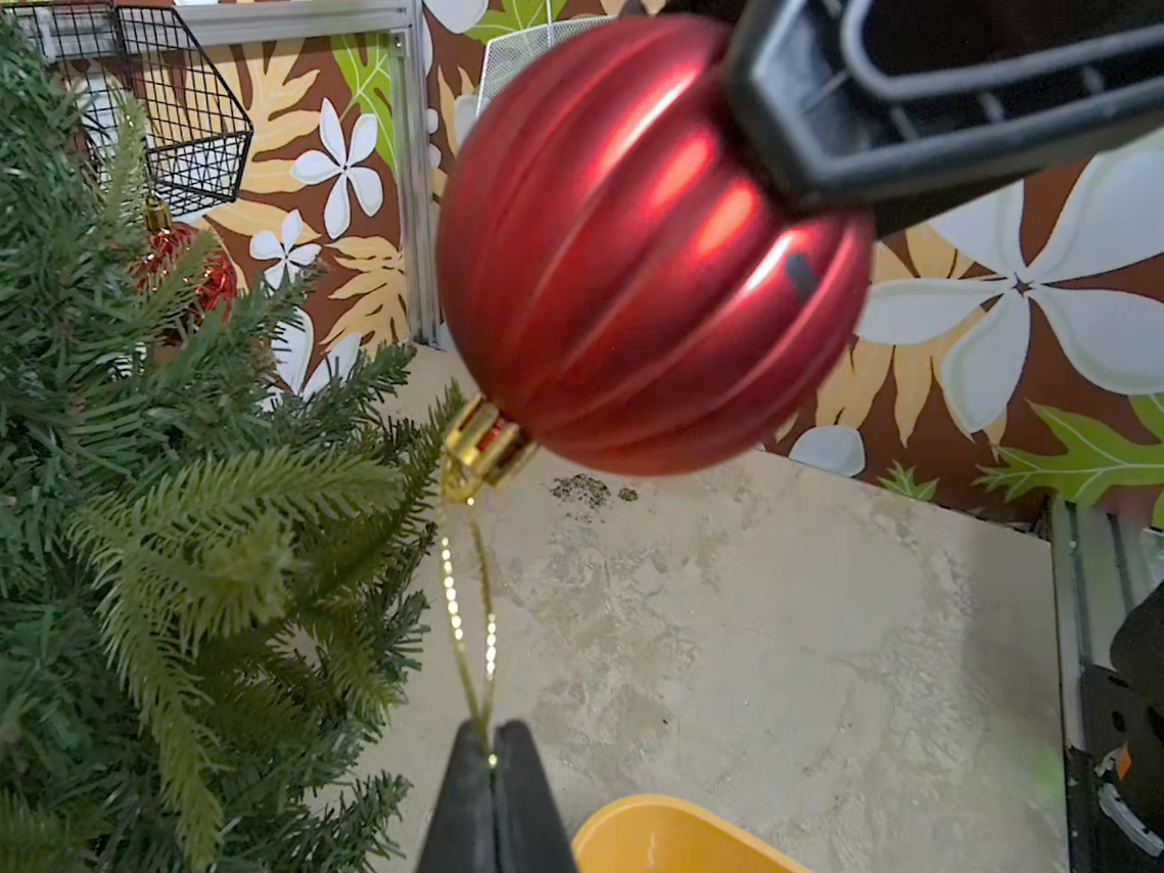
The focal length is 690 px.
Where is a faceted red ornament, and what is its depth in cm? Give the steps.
Location: (649, 312)
Edges: (509, 86), (774, 431)
Span in pixels = sqrt((774 - 509)**2 + (431 - 86)**2) = 435 px
Actual span ~ 5.0 cm
Depth = focal length * actual span / span in pixels = 690 * 5.0 / 435 = 7.9 cm
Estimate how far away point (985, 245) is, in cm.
58.5
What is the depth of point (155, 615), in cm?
17.9
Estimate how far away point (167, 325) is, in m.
0.262
